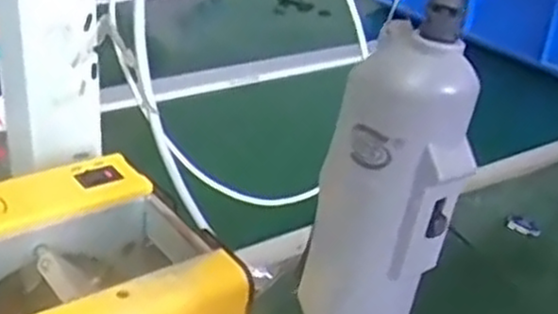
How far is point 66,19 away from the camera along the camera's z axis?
37.3 cm

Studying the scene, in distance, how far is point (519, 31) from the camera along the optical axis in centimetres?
106.0

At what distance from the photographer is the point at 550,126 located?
106.6cm

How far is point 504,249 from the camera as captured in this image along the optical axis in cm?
61.0

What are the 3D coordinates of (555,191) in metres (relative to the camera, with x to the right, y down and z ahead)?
(0.270, 0.035, 0.707)

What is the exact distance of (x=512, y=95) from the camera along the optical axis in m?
1.092

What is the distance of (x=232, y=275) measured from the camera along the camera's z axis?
12.03 inches

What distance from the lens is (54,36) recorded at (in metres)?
0.373

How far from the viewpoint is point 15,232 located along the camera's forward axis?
1.069 ft

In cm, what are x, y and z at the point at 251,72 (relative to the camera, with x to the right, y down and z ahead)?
(-3.4, -10.4, 94.1)

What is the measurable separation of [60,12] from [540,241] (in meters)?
0.454

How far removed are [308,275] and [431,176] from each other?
0.222ft

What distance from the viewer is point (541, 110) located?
1.066 metres

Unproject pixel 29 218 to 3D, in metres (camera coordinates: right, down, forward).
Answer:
(-0.114, 0.029, 0.332)
